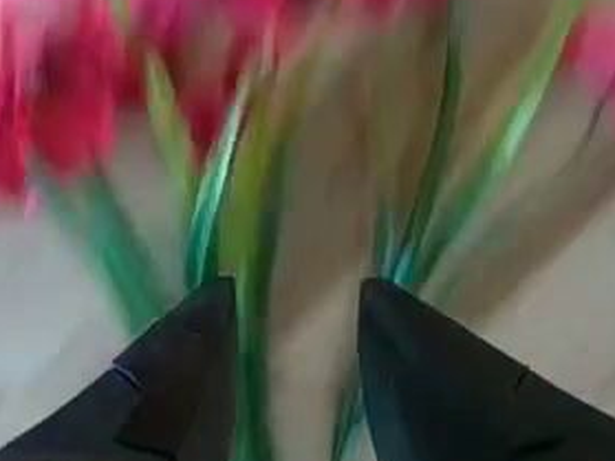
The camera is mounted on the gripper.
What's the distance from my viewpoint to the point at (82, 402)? 66mm
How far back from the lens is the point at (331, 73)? 170mm
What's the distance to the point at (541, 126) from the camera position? 192mm
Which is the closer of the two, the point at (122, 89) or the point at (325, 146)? the point at (122, 89)
